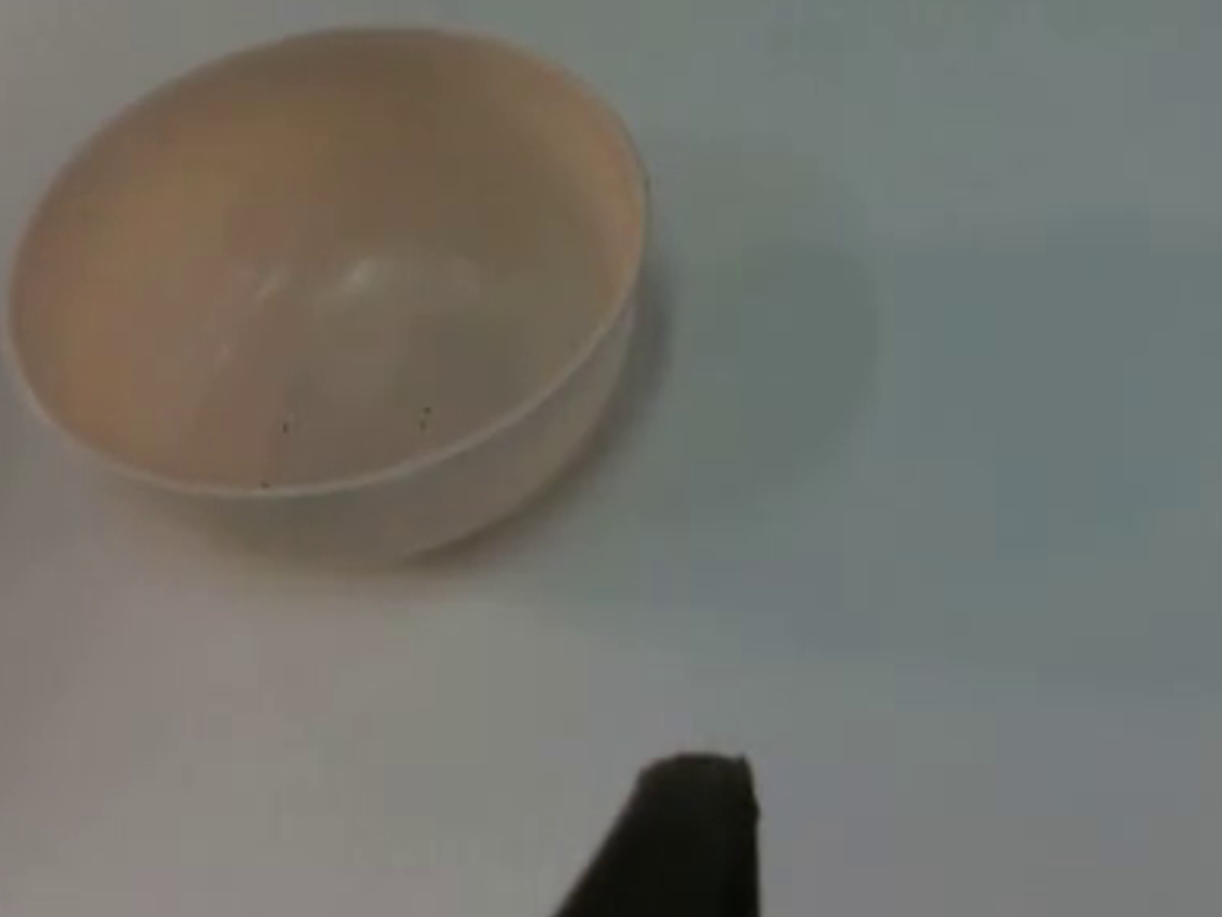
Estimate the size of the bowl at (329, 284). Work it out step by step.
Physical size ≈ 14.1 cm
Edges: (24, 236), (634, 327)
Apparent size = sqrt((634 - 24)^2 + (327 - 236)^2) = 617 px
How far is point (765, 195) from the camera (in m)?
0.541
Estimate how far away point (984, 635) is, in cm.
44.5
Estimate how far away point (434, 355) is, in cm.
49.6
